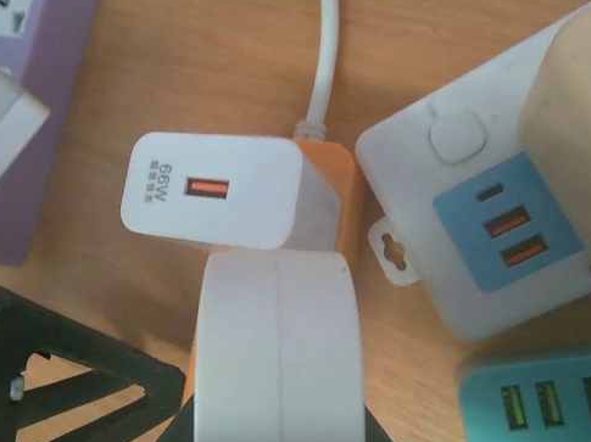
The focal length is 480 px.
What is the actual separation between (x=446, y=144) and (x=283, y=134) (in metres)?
0.075

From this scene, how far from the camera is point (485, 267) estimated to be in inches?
5.83

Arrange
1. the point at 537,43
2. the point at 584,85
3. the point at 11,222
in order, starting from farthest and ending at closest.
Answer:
the point at 11,222
the point at 537,43
the point at 584,85

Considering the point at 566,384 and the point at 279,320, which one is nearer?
the point at 279,320

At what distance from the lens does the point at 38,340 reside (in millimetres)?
126

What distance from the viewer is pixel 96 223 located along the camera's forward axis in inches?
9.05

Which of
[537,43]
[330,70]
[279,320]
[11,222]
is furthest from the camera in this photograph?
[11,222]

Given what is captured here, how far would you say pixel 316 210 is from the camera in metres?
0.127

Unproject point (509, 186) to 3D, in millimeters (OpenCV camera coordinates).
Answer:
(65, -10, 149)

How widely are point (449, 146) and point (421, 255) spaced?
0.117 ft

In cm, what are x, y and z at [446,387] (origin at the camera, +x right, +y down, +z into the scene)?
(5.5, 6.0, 17.3)

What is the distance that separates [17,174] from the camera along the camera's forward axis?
0.225m

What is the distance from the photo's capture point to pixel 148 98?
0.232 meters

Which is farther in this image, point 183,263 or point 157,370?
point 183,263

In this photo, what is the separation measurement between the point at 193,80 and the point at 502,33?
13.3 centimetres

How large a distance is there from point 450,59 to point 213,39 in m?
0.107

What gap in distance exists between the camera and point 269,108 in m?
0.211

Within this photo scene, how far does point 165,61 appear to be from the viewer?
0.232 metres

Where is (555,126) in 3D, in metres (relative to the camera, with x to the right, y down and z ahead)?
(0.059, -0.022, 0.112)

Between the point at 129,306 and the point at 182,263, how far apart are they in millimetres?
33

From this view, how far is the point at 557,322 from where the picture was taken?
0.546 ft

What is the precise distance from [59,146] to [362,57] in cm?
15.9

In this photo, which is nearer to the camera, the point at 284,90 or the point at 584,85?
the point at 584,85
